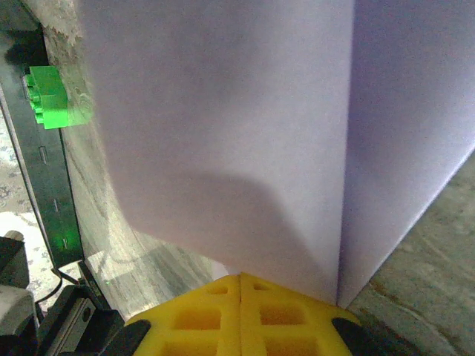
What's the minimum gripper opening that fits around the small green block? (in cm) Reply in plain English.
About 2.9 centimetres, judging by the image.

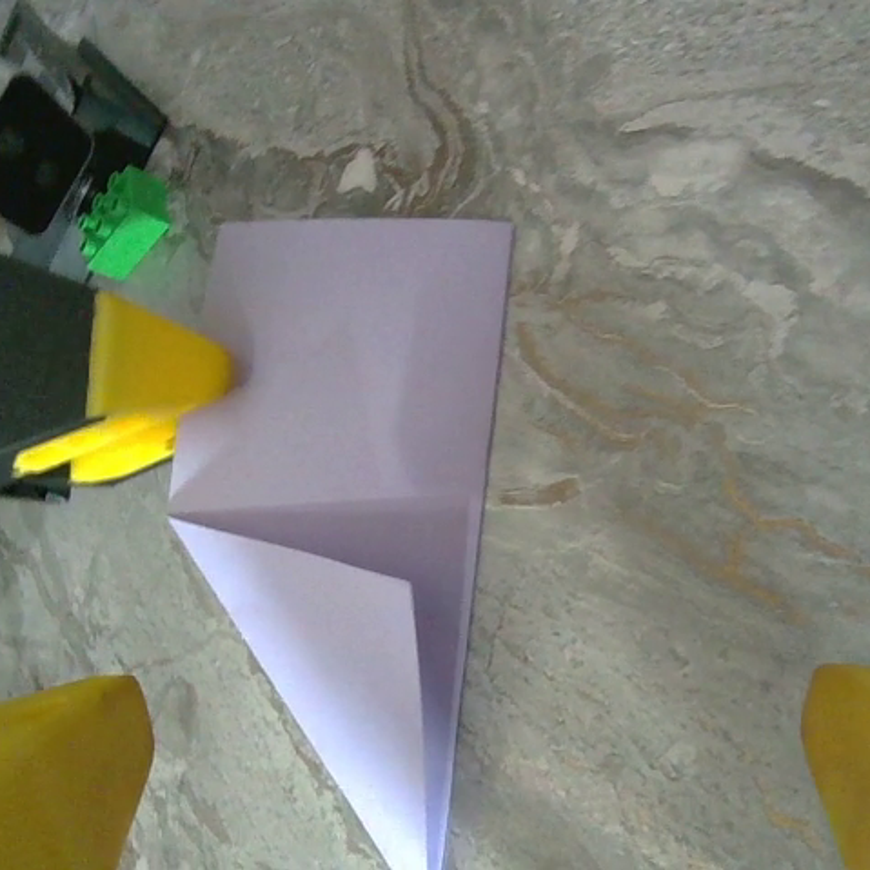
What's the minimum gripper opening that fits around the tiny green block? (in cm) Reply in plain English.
About 3.5 centimetres, judging by the image.

